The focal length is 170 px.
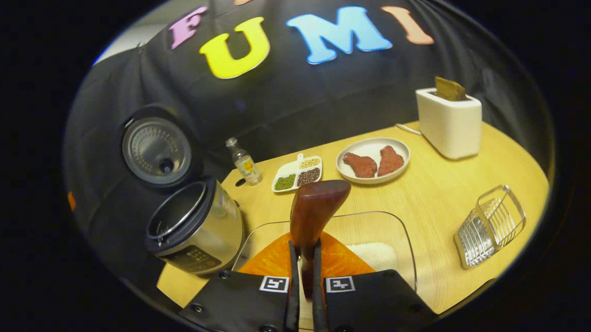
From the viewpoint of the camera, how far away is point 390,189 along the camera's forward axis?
12.70 inches

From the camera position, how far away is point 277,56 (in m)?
0.51

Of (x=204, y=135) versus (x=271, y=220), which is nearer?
(x=271, y=220)

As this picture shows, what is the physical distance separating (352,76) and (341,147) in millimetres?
326

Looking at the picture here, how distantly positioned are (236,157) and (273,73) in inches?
15.76

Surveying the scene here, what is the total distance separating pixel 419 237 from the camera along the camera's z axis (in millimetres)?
190

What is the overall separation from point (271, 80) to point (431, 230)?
0.72 m

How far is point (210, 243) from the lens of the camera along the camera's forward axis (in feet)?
0.75

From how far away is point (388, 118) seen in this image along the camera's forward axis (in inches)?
22.96

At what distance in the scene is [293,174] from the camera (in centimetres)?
54.8

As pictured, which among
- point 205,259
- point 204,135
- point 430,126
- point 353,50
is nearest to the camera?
point 205,259

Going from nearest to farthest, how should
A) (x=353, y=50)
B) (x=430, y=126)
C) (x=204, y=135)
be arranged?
(x=430, y=126)
(x=353, y=50)
(x=204, y=135)

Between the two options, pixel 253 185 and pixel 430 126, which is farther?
pixel 253 185

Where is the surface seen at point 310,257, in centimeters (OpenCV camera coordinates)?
(1.0, 7.5, 10.1)

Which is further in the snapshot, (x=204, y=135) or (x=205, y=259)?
(x=204, y=135)

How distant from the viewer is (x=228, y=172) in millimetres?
879

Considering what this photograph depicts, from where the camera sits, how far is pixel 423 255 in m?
0.16

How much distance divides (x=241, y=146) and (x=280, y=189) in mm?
385

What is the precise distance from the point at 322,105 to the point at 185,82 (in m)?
0.68

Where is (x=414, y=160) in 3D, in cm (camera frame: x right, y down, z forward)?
(32.4, -1.4, 36.2)

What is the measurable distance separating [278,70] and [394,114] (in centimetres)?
51.8

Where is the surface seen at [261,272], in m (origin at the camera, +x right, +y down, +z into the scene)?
(-0.021, 0.070, 0.075)

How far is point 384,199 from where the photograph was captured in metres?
0.31
